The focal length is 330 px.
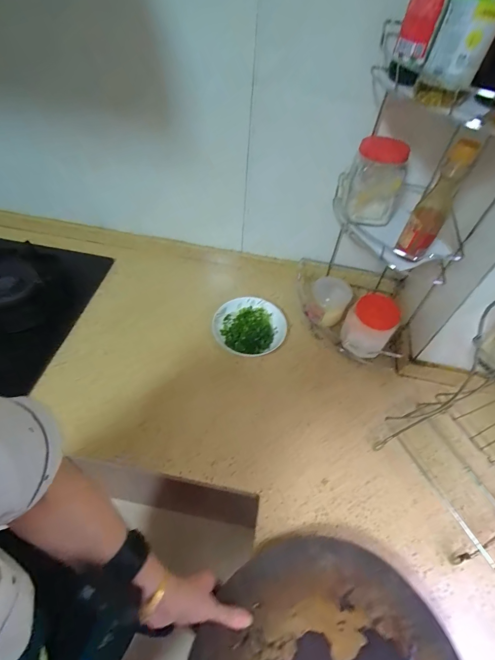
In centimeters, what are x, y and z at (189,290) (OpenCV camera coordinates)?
(-16.0, -10.9, 93.0)

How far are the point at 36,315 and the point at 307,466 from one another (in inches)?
27.29

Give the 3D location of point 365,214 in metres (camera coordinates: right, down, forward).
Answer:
(0.230, -0.226, 0.648)

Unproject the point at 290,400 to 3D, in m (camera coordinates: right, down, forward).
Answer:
(0.089, 0.147, 0.700)

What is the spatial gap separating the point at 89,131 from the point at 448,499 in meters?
1.126

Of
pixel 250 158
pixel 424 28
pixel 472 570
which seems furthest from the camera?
pixel 250 158

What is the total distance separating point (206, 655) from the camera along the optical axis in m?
0.435

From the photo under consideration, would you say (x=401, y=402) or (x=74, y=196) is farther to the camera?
(x=74, y=196)

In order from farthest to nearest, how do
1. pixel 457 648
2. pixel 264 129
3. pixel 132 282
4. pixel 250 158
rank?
pixel 132 282 > pixel 250 158 > pixel 264 129 > pixel 457 648

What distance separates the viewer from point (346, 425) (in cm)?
67.7

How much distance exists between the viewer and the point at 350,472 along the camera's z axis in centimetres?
62.2

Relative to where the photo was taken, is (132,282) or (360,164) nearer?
(360,164)

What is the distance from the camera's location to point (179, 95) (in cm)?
76.6

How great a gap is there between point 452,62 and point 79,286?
853 millimetres

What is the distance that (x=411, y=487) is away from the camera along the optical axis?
617 mm

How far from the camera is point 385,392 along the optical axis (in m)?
0.736

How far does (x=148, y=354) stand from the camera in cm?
77.2

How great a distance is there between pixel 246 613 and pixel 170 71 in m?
0.956

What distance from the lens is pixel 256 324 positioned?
2.512 ft

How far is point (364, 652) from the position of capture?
443 mm

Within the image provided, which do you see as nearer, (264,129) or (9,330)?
(264,129)

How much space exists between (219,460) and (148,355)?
0.294 meters

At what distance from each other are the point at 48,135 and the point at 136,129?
214 millimetres
